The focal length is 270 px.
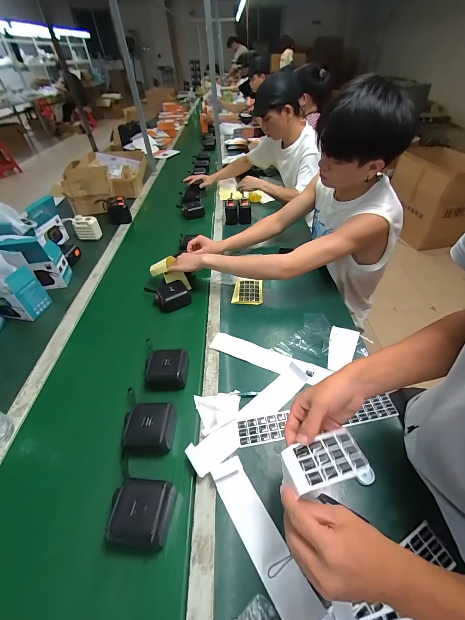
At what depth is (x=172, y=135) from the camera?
7.676 ft

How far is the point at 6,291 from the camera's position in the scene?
2.518 ft

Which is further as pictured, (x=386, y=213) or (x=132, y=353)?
(x=132, y=353)

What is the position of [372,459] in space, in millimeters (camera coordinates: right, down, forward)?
(279, 293, 534)

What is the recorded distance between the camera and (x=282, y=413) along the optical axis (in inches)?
24.19

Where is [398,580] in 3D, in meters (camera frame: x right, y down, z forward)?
(0.166, 0.267, 0.275)

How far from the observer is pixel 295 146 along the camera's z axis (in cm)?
121.3

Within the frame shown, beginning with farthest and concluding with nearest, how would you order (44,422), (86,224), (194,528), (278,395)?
(86,224) → (44,422) → (278,395) → (194,528)

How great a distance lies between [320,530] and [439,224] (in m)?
2.53

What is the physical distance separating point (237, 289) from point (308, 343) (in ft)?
0.99

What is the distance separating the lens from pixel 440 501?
42.0cm

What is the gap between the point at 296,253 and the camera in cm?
75.5

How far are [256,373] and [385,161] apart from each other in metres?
0.62

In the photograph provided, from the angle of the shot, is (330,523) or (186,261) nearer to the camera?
(330,523)

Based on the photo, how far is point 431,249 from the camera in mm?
2093

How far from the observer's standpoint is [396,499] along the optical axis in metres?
0.49

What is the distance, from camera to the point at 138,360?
33.92 inches

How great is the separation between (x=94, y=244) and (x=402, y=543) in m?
1.32

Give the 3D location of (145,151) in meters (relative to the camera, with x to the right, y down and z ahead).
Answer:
(-0.612, -1.132, 1.871)

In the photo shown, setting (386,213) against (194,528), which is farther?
(386,213)

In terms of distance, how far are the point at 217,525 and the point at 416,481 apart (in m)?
0.37

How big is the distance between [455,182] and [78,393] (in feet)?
8.30

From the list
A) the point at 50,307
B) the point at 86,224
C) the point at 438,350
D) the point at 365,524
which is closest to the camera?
the point at 365,524
